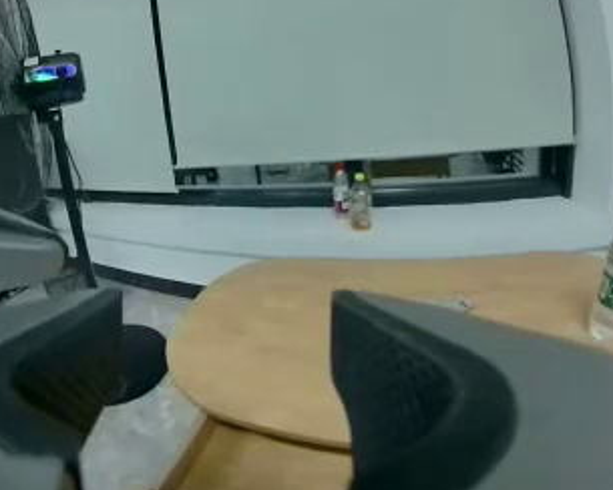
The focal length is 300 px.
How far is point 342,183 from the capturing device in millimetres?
1235

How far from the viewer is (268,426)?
0.43 meters

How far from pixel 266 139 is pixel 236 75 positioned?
0.31 m

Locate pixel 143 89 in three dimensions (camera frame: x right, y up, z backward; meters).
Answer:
(-0.788, 0.747, -1.212)

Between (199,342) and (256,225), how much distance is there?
0.79 meters

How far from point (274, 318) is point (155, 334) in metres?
0.79

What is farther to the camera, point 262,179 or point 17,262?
point 262,179

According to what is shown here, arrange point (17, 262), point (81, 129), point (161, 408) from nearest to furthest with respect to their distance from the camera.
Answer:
point (17, 262)
point (161, 408)
point (81, 129)

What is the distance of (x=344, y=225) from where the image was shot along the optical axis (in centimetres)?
123.7

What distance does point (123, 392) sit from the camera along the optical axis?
0.91 m

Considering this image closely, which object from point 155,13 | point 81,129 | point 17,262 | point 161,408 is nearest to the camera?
point 17,262

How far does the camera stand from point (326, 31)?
1.00 m

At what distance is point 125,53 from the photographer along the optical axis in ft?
3.74

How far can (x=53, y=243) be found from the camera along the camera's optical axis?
0.428 feet

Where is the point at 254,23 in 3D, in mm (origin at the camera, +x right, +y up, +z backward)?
(-171, 892, -1011)

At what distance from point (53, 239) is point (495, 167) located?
1.66m

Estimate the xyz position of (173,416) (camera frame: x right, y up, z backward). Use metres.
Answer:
(-0.369, -0.557, -0.889)

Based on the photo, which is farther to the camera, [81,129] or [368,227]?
[81,129]

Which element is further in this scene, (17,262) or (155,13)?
(155,13)

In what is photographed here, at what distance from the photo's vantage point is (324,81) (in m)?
1.09

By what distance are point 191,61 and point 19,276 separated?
4.427 feet

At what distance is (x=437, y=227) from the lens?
1.15 meters

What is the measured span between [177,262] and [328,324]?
0.98 metres
